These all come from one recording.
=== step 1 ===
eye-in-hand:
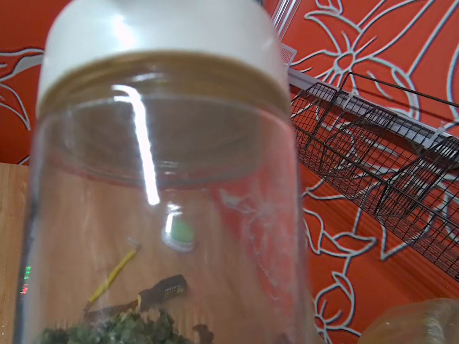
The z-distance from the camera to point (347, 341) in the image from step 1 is 59.1 cm.
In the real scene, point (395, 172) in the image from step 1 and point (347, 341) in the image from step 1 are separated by 31.9 cm, point to point.
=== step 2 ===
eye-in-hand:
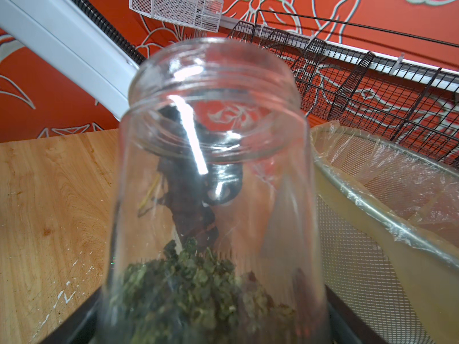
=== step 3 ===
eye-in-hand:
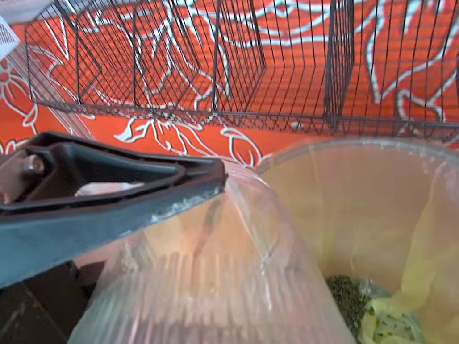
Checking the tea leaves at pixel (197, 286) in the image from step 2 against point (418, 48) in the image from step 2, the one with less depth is the tea leaves at pixel (197, 286) in the image from step 2.
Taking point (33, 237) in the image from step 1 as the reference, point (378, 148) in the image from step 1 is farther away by 53.8 cm.
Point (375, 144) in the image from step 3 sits 28.1 cm from the camera.
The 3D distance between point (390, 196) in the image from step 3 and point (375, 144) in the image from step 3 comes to 5.8 cm.
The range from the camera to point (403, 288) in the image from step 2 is 17.8 cm.
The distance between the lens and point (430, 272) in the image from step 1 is 52.8 cm.
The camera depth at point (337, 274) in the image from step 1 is 62.7 cm.
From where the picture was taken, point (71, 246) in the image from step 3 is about 8.6 cm away.
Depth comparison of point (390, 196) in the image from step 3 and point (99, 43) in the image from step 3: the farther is point (99, 43) in the image from step 3.
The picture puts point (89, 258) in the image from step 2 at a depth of 33.2 cm.
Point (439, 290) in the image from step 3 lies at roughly 31.4 cm from the camera.
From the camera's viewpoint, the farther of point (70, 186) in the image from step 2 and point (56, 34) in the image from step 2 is point (70, 186) in the image from step 2.
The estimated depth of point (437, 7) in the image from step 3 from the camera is 33.1 cm.
